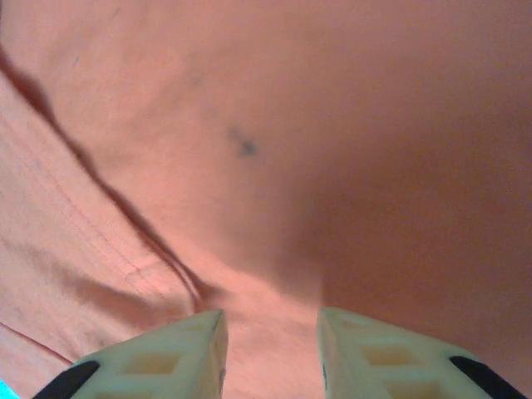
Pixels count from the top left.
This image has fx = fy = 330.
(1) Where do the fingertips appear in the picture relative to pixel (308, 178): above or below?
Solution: below
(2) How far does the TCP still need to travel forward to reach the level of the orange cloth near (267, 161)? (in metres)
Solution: around 0.023 m
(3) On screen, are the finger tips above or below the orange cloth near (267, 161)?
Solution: below
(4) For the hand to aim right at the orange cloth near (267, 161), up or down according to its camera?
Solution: up
